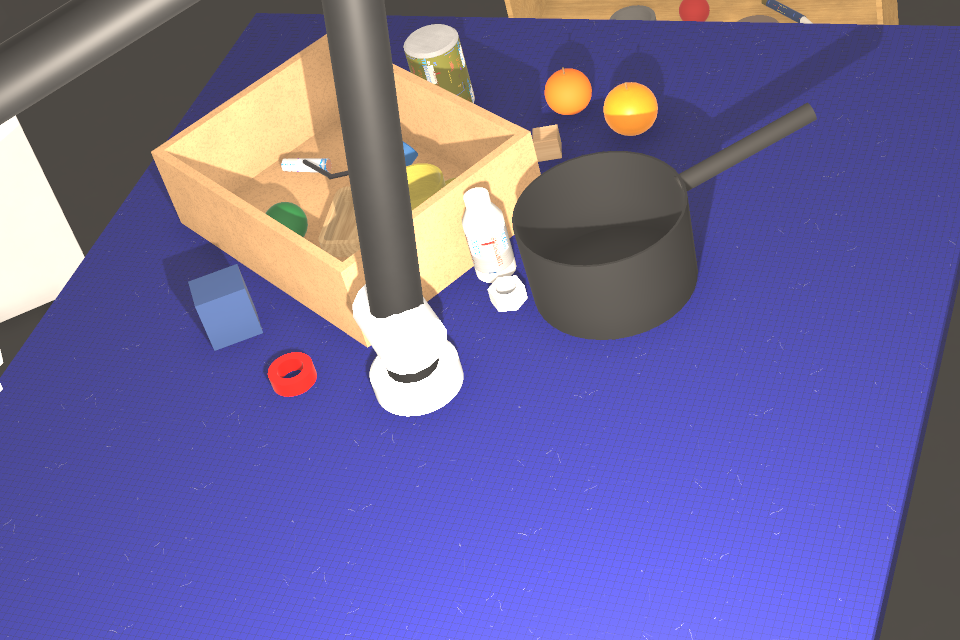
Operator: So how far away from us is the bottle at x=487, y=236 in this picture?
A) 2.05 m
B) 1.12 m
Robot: A
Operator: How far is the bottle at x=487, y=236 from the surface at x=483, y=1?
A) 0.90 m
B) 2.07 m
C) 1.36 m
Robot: B
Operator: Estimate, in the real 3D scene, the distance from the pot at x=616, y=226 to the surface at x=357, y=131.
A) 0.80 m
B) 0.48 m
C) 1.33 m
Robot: B
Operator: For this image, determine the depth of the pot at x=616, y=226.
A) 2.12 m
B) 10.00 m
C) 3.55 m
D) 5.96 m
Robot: A
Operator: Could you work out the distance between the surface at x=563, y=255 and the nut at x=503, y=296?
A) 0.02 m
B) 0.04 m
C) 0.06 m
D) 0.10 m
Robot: D
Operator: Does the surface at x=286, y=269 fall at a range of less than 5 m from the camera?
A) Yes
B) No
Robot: A
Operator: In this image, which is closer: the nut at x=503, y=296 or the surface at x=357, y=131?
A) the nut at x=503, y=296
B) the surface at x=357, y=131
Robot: B
